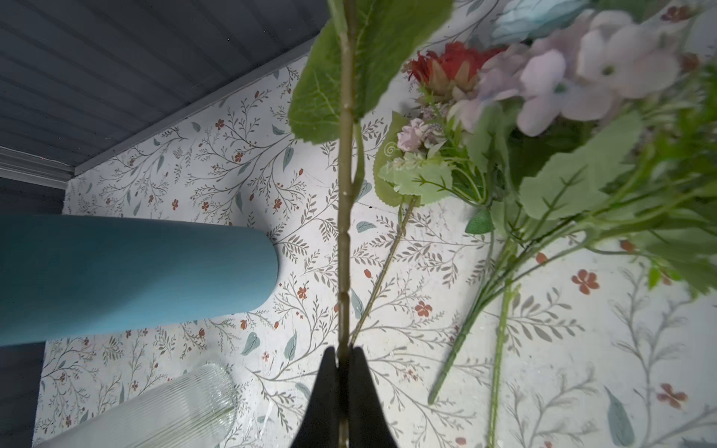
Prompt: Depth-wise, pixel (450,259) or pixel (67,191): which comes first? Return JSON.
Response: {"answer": "pixel (450,259)"}

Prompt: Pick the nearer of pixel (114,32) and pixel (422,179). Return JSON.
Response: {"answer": "pixel (422,179)"}

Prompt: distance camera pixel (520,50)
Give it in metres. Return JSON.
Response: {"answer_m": 0.179}

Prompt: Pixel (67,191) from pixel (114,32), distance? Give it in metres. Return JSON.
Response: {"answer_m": 0.451}

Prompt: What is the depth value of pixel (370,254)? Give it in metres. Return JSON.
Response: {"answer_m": 0.273}

